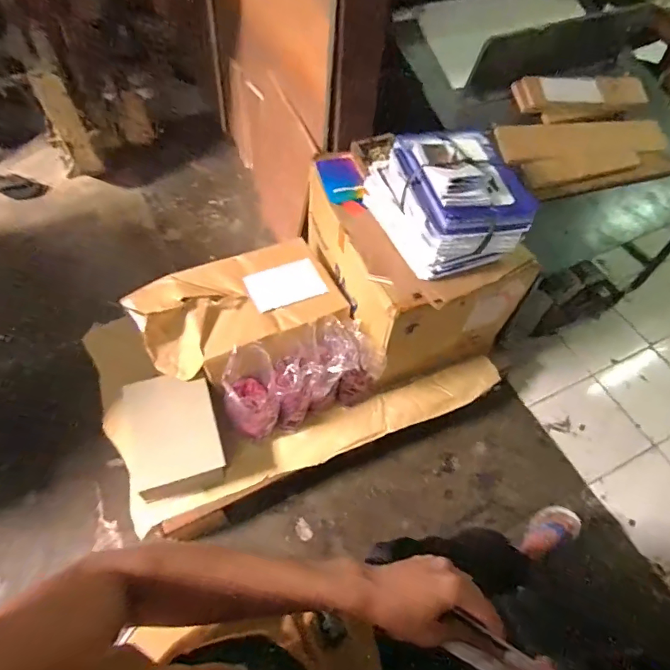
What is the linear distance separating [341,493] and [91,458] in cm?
93.7

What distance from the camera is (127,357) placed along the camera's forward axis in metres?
1.526

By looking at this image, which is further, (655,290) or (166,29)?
(166,29)

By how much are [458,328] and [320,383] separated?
428 millimetres

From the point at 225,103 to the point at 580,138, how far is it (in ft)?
5.305

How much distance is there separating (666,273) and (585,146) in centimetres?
93.7

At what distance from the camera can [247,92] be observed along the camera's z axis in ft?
6.305

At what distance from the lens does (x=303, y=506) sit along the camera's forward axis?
129.7cm

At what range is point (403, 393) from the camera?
54.01 inches

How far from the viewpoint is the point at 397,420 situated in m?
1.322

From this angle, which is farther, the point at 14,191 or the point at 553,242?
the point at 14,191

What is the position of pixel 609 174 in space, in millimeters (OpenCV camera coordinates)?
(883, -509, 1447)

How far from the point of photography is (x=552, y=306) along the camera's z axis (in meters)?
1.569

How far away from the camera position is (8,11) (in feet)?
5.017

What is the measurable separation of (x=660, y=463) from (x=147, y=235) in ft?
7.319

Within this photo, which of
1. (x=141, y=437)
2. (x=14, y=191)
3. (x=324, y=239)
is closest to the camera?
(x=141, y=437)

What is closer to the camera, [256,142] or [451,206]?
[451,206]

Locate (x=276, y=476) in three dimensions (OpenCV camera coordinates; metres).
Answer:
(-0.160, 0.391, 1.204)

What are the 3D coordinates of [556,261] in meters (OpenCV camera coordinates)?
(0.696, -0.224, 1.402)

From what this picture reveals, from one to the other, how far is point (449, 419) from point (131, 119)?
6.478 ft

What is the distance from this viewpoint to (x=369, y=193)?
1.187 meters

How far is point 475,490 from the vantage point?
134.8 centimetres

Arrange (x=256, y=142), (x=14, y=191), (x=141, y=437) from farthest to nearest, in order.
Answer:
(x=14, y=191) > (x=256, y=142) > (x=141, y=437)
